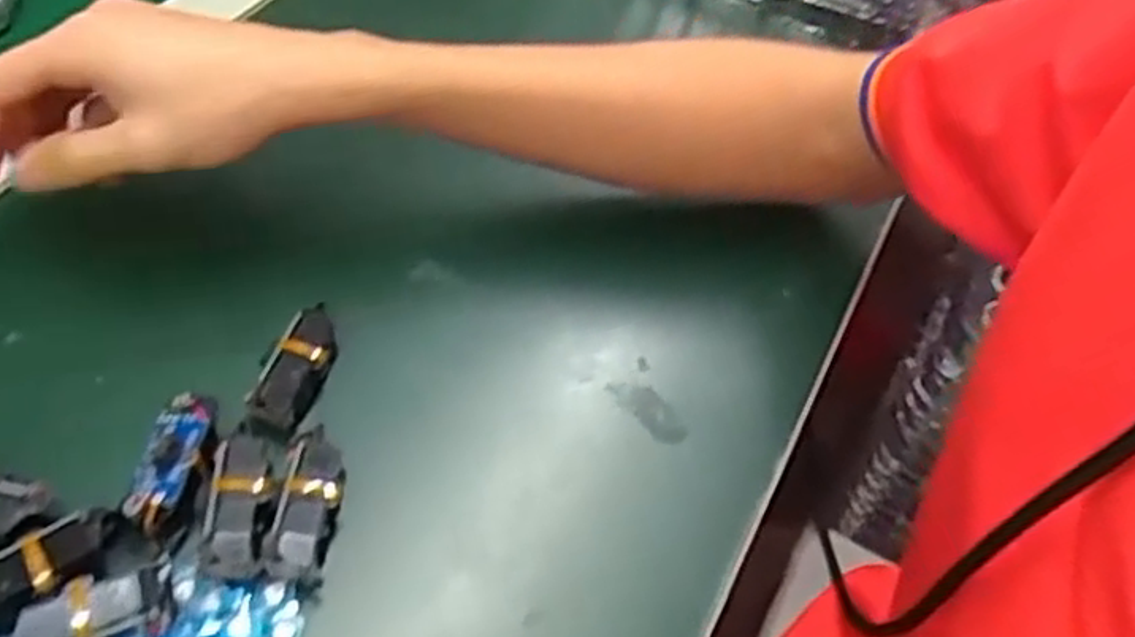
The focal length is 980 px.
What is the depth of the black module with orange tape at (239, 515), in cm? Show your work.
Endpoints: (254, 435), (227, 581)
Real size ≈ 5.2 cm
Size in the image = √((254 − 227)² + (581 − 435)²) = 148 px
Distance = focal length × real size / size in the image = 980 × 5.2 / 148 = 34.4 cm
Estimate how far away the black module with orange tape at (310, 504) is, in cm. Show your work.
Endpoints: (324, 428), (284, 579)
Real size ≈ 5.5 cm
Size in the image = √((324 − 284)² + (579 − 428)²) = 156 px
Distance = focal length × real size / size in the image = 980 × 5.5 / 156 = 34.6 cm
